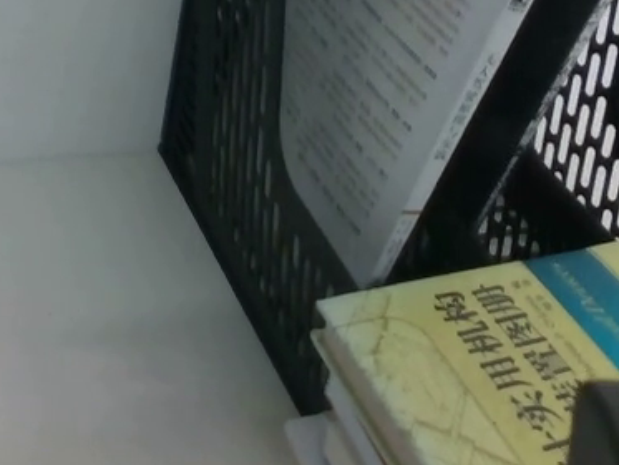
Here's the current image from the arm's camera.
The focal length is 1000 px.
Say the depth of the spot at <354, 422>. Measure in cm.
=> 44.0 centimetres
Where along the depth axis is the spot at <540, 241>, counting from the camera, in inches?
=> 25.0 inches
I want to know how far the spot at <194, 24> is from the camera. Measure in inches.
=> 24.1 inches
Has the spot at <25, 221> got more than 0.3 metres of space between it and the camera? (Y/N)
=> Y
